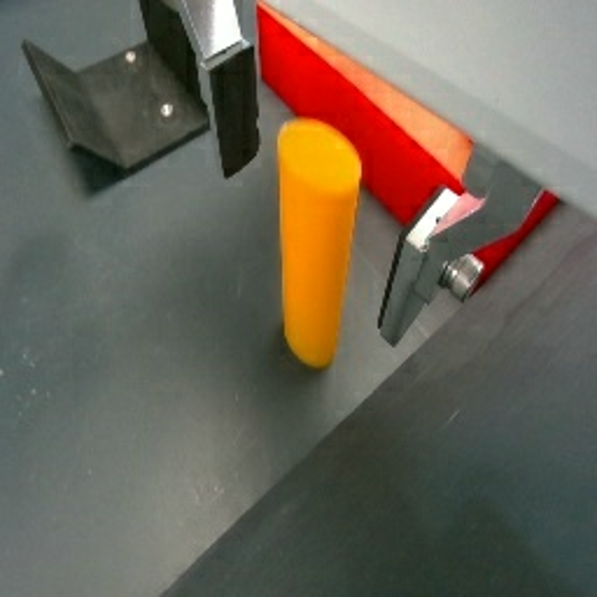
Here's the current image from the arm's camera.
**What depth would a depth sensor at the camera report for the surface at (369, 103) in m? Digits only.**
0.230

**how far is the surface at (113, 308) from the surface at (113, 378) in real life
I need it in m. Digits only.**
0.036

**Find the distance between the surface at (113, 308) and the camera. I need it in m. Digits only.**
0.221

